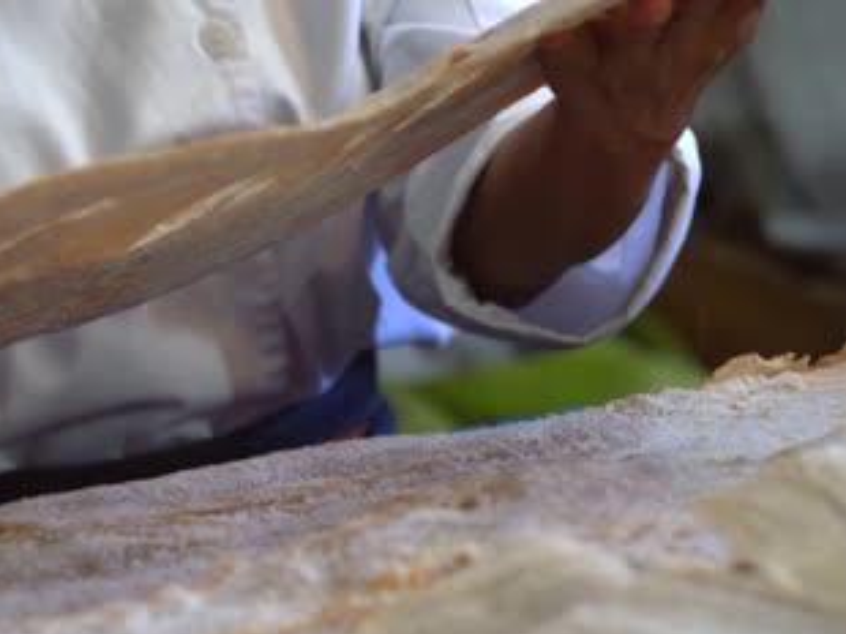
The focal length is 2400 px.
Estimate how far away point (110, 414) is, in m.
1.19
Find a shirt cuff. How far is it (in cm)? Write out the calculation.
Pixel: (579, 285)
Endpoints: (394, 274), (686, 236)
Apparent size = √((686 - 394)² + (274 - 236)²) = 294 px
Physical size ≈ 15.0 cm
Distance from the camera = focal length × physical size / apparent size = 2400 × 15.0 / 294 = 122.4 cm
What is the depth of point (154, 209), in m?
0.89
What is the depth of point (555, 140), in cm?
109.1
